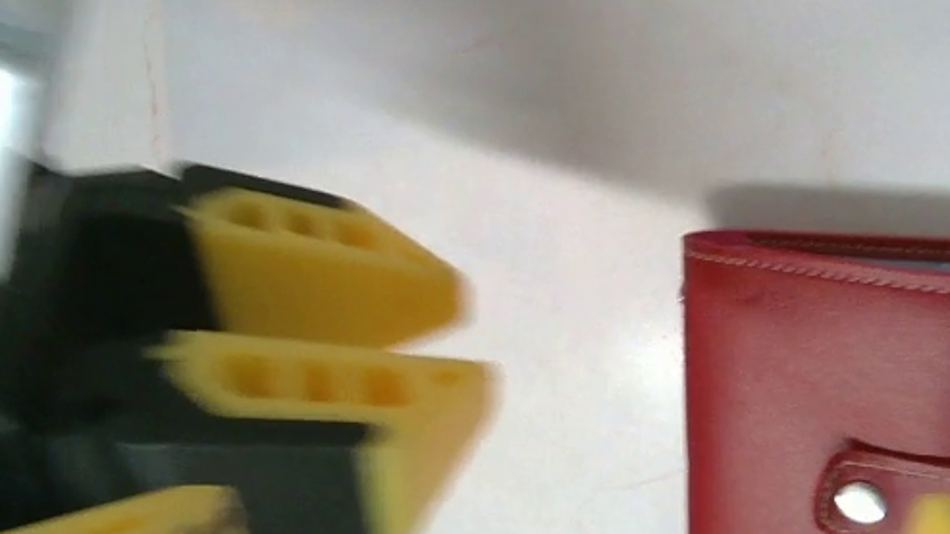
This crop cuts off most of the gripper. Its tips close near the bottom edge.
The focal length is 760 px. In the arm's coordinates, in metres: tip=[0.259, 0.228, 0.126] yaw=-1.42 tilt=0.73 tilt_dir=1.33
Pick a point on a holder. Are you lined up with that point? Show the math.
Holder: at (846, 448)
Going straight down, the gripper lands at: (847, 343)
Offset right in the image ≈ 0.002 m
Offset up in the image ≈ -0.024 m
Image right, in the arm's axes = (cos(yaw), sin(yaw)) = (cos(-1.42), sin(-1.42)) = (0.150, -0.989)
Image up, in the arm's axes = (-sin(yaw), cos(yaw)) = (0.989, 0.150)
Move = offset right × image right + offset up × image up = 0.002 × (0.150, -0.989) + (-0.024) × (0.989, 0.150) = (-0.023, -0.006) m
New position = tip + move = (0.259, 0.228) + (-0.023, -0.006) = (0.236, 0.222) m
Distance to move = √((-0.023)² + (-0.006)²) = 0.024 m
Lined up (within 0.02 m)? 0.024 ≥ 0.02, so no
